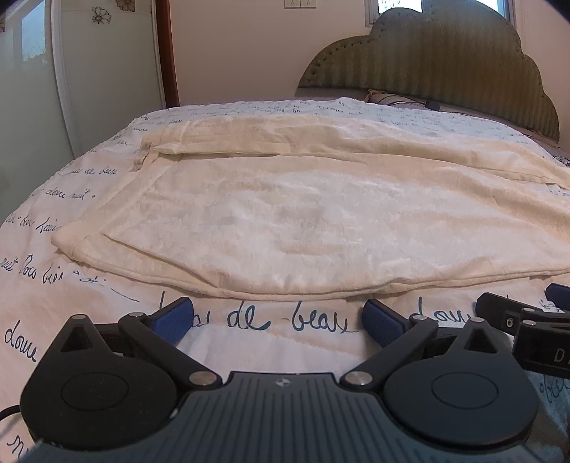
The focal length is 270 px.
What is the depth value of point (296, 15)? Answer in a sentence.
The distance between the camera and point (296, 15) comes out to 42.1 in.
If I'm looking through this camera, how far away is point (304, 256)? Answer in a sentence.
The distance between the camera and point (304, 256) comes out to 7.0 in.
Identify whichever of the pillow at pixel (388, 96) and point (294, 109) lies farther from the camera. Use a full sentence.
Between the pillow at pixel (388, 96) and point (294, 109), the one lying at greater depth is the pillow at pixel (388, 96).
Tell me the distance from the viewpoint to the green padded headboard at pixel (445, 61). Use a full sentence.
In camera coordinates, the green padded headboard at pixel (445, 61) has a depth of 42.3 in.
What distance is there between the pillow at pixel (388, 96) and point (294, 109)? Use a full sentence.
The 3D distance between the pillow at pixel (388, 96) and point (294, 109) comes to 35.2 in.
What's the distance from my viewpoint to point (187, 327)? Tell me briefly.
The camera depth at point (187, 327) is 5.1 in.
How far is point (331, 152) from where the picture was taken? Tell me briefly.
From the lens, point (331, 152) is about 11.7 in away.
